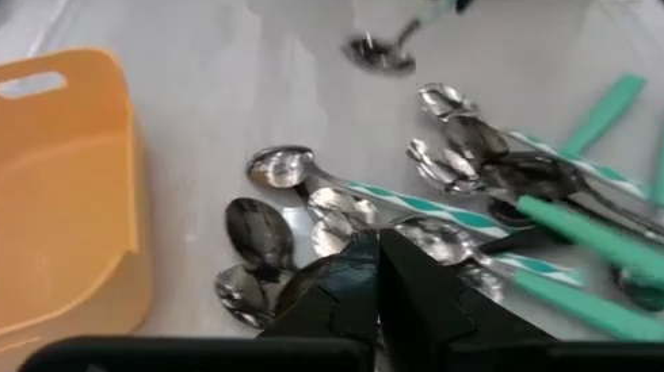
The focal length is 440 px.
How far off is the thick teal-green handle at column 629, row 253 from whoever took this picture (m)?

0.259

Distance from the end of the fingers to the striped teal-and-white handle at column 607, row 175, please. Use m.

0.258

How far ahead, along the approach direction, is the teal handle at column 614, row 104 from the gripper fingers (m)?

0.250

left or right to line up w/ the teal handle at column 614, row 104?

right

How should I move, left or right, to get my gripper in line with the thick teal-green handle at column 629, row 253?

right

